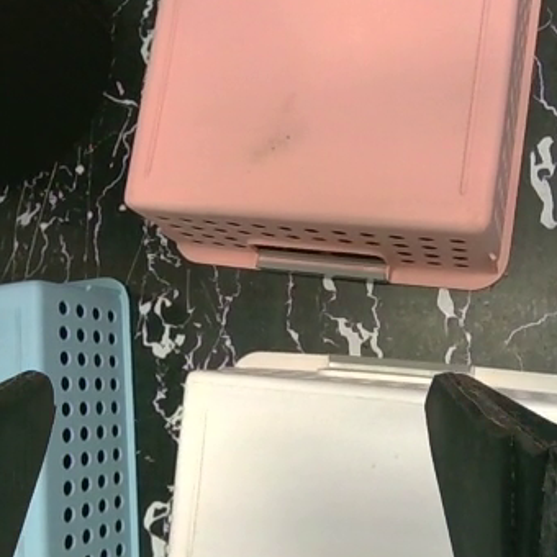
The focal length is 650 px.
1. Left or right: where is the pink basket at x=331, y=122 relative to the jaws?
Hmm, right.
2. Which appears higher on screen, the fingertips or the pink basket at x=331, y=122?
The pink basket at x=331, y=122 is higher in the image.
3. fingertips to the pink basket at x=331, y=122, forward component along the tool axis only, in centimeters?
18.9 cm ahead.
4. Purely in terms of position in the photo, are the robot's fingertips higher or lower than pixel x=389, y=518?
The robot's fingertips are higher in the photo.
